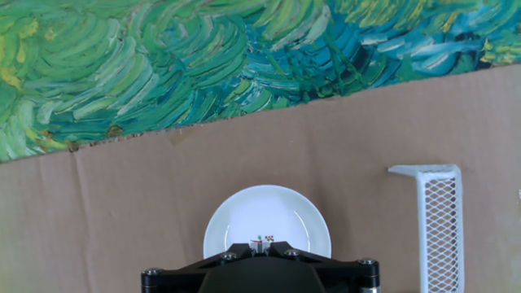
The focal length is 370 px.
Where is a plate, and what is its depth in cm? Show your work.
Pixel: (266, 215)
Opposite edges: (209, 221), (324, 220)
Apparent size = √((324 - 209)² + (221 - 220)²) = 115 px
Actual size ≈ 9.4 cm
Distance = focal length · actual size / apparent size = 370 · 9.4 / 115 = 30.2 cm
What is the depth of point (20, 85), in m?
0.321
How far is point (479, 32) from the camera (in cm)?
31.8
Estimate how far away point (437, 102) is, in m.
0.316
